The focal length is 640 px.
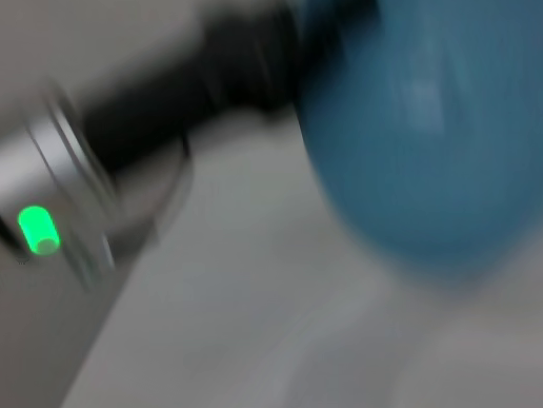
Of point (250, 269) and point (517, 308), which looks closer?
point (517, 308)

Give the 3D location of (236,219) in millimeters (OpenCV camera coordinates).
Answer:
(-39, 18, 708)

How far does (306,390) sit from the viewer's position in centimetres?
49.1

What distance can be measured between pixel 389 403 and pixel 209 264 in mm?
317

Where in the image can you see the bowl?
(441, 101)

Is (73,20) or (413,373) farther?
(73,20)

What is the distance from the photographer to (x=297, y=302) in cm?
55.5

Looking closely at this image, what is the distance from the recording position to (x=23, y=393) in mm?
900

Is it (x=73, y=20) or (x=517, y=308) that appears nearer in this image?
(x=517, y=308)

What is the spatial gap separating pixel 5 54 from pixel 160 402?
0.39m

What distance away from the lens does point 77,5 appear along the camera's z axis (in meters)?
0.59

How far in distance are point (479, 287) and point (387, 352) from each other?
79 mm

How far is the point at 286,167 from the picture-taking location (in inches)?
26.84

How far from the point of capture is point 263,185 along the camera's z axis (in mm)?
703

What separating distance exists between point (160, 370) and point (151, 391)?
0.89 inches

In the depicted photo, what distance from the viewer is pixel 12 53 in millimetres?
667

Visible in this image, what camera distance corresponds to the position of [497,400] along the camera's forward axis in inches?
14.85

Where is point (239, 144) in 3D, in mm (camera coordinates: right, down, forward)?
(-40, -73, 791)
